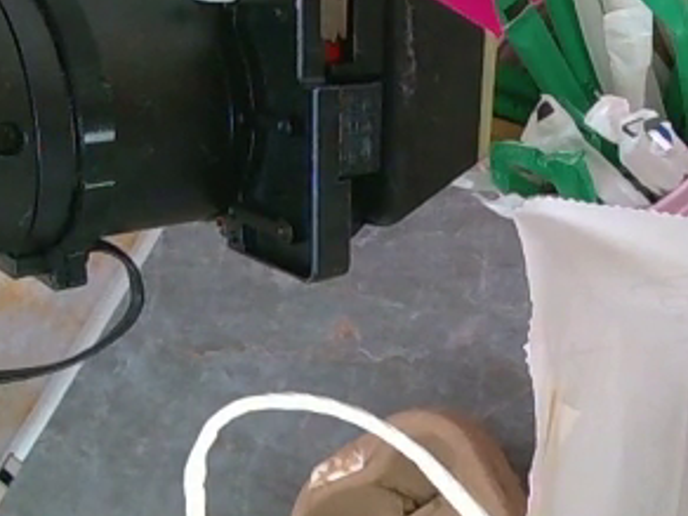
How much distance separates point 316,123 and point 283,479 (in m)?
0.361

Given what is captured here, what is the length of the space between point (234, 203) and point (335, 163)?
0.101ft

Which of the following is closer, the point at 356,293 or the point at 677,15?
the point at 677,15

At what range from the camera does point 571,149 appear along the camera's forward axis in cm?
25.2

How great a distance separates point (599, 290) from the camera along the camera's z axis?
20.9cm

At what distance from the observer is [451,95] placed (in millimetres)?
228

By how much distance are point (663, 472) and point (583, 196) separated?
0.313 ft

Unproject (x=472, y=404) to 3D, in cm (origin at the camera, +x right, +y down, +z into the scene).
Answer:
(6.7, 7.6, 47.3)

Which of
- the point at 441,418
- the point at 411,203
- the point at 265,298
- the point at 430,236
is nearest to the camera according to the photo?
the point at 411,203

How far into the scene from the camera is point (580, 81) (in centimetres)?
31.1

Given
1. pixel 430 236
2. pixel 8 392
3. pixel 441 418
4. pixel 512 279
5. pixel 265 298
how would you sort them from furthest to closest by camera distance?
pixel 8 392, pixel 265 298, pixel 430 236, pixel 512 279, pixel 441 418

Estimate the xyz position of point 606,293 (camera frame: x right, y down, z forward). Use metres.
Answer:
(0.062, 0.008, 0.212)

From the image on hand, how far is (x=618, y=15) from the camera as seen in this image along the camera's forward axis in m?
0.257

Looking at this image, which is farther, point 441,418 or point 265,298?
point 265,298

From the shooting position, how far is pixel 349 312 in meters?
0.537

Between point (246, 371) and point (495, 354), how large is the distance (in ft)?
0.528

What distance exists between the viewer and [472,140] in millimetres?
241

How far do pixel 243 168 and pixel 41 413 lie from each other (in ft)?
1.597

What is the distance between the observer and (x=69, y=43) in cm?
18.2

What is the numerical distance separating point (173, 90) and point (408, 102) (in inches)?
2.10

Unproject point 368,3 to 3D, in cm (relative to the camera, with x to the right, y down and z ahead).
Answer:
(0.6, -5.5, 20.0)

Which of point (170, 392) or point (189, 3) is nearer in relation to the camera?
point (189, 3)

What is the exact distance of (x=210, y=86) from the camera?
0.200m
